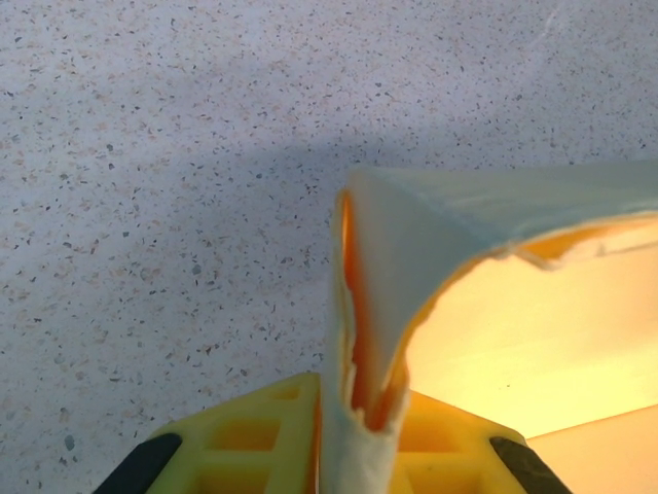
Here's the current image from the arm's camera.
When point (627, 39) and point (171, 363) are compared by distance to the camera, the closer is point (171, 363).
Comparing how far point (457, 141) and point (406, 475) are from the camera, the nearer is point (406, 475).
The nearer to the camera, of point (425, 414) and point (65, 448), is point (425, 414).
Measured in 3D, the distance from point (213, 250) to point (627, 39) is 0.401 metres.
